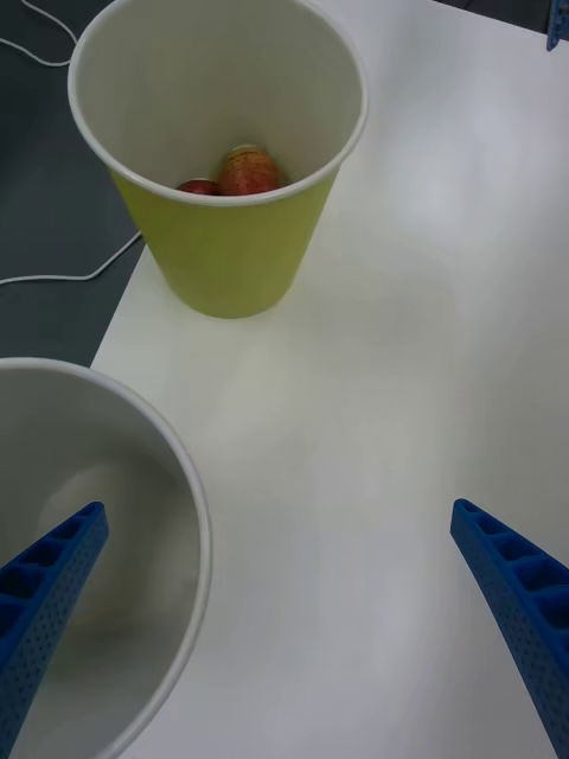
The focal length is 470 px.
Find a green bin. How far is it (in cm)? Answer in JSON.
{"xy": [225, 254], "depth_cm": 36.4}
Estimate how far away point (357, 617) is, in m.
0.442
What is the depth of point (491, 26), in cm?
71.7
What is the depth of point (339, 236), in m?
0.572
